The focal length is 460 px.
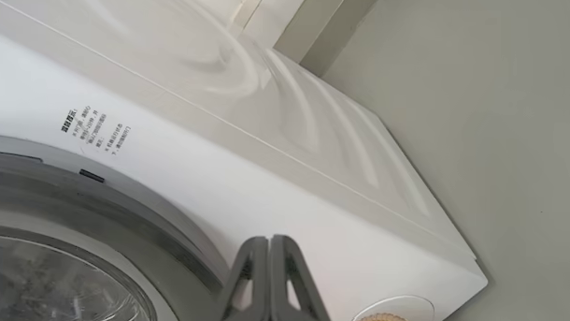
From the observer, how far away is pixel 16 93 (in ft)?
1.078

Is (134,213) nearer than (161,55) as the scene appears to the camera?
Yes

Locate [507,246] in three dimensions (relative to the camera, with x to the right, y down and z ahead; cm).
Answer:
(26.1, 10.2, 54.9)

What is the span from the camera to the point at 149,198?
38.4cm

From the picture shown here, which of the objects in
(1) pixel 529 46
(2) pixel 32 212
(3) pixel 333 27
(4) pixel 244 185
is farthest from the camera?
(3) pixel 333 27

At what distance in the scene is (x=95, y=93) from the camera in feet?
1.110

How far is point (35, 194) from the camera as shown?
32.1 centimetres

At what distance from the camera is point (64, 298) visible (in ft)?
1.611

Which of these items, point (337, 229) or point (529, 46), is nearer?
point (337, 229)

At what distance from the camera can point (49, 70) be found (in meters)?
0.325

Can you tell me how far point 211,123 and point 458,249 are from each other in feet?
1.058

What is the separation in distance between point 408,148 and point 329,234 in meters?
0.373

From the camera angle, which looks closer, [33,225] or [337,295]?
[33,225]

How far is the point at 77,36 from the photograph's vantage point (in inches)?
14.46

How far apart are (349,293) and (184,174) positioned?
0.771 feet

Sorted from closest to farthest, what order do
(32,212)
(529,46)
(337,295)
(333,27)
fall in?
1. (32,212)
2. (337,295)
3. (529,46)
4. (333,27)

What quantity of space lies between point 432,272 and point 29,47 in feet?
1.448

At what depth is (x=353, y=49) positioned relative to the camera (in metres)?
1.095

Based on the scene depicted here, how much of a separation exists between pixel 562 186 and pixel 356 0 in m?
0.685

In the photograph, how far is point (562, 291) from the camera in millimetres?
474

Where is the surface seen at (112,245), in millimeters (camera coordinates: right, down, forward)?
(-144, 71, 367)

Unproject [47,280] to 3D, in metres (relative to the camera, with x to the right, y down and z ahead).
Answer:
(-0.258, 0.130, 0.469)

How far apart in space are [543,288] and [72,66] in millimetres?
506
